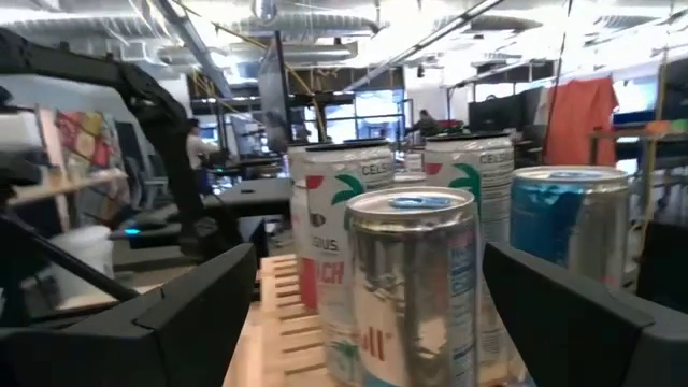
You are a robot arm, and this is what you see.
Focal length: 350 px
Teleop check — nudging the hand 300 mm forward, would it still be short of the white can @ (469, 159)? no
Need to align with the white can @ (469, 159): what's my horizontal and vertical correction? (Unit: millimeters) right: 69 mm, up: 1 mm
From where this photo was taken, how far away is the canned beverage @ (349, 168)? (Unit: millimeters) 202 mm
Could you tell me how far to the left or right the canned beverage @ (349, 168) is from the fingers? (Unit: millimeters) left: 6 mm
